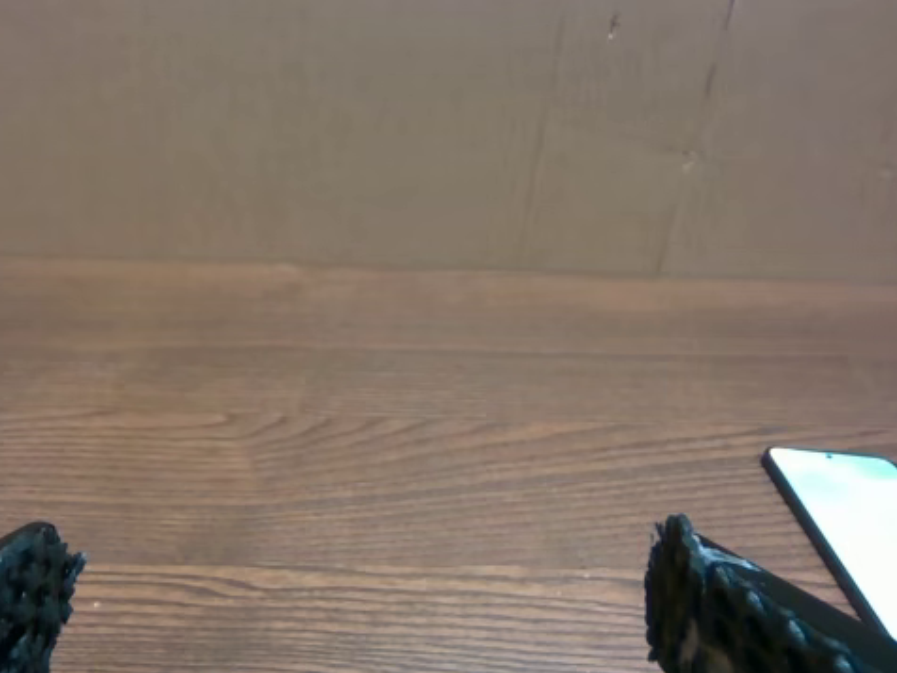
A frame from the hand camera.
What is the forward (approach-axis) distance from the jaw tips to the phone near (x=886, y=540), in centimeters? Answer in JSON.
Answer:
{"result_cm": 17}
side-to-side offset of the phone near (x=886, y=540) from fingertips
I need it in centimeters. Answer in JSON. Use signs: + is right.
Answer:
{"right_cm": 27}
